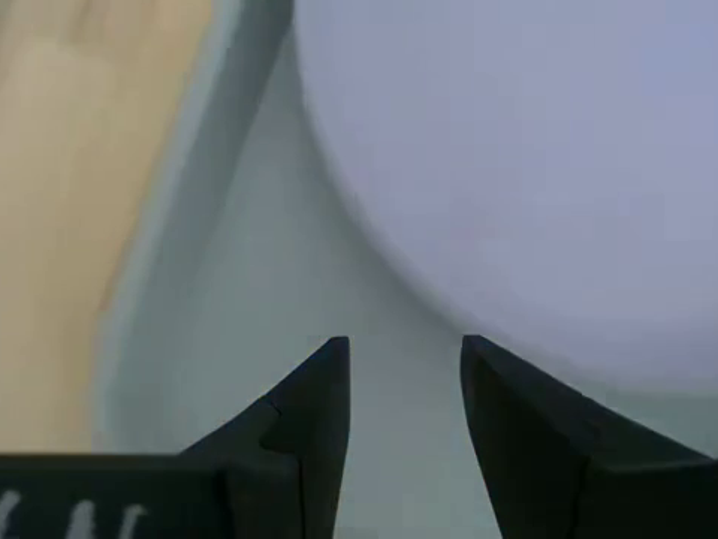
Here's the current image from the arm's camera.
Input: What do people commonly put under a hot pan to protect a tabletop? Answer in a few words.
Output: A trivet or heatproof mat
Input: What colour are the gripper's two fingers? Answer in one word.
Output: Black
Input: Give me the depth of pixel (494, 331). Tell me briefly.
Output: It's roughly 18.8 cm from the lens.
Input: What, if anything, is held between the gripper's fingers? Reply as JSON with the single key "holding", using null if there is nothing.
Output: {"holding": null}
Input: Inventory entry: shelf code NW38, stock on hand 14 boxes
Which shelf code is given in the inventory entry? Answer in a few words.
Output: NW38
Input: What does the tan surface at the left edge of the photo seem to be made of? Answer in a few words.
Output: Light-coloured wood
